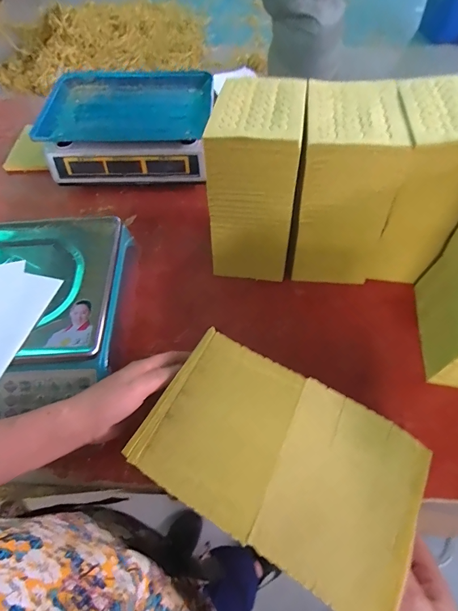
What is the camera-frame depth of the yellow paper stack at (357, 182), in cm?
53.5
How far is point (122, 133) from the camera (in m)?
0.659
